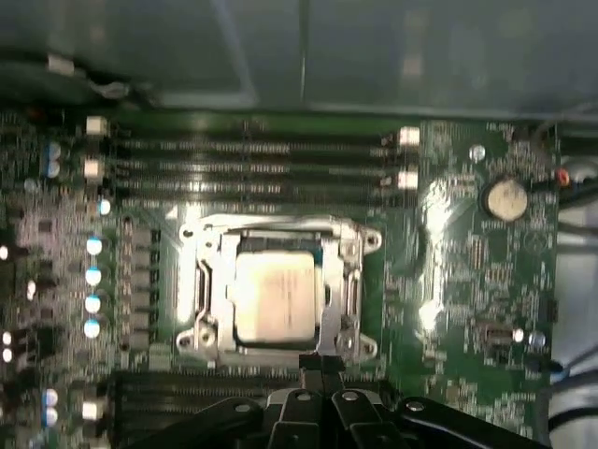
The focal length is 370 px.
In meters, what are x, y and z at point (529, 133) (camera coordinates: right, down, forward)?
(0.121, -0.050, 0.191)

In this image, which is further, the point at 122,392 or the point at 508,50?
the point at 122,392

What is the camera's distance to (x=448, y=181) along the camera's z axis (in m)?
0.192

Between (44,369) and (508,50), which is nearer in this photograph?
(508,50)

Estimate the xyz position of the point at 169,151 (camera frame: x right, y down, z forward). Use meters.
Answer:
(-0.067, -0.040, 0.191)

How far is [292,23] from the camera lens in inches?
4.36

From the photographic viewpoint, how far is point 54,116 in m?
0.192

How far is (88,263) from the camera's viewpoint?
193 millimetres

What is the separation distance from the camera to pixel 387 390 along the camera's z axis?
18.6 centimetres

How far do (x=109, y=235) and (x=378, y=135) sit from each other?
149 millimetres

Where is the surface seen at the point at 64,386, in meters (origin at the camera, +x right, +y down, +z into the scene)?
(-0.124, 0.083, 0.193)

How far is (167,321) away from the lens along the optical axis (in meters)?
0.193

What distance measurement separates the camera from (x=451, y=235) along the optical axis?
7.58 inches

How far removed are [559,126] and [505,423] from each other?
15.9 cm

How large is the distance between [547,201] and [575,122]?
4.3 cm

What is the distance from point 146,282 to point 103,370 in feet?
0.182

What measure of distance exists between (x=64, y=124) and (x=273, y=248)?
0.128 metres

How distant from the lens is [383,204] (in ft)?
0.626

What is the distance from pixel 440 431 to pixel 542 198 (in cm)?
14.7

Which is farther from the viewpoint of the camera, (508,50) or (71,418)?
(71,418)

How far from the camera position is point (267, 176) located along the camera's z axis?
0.625ft
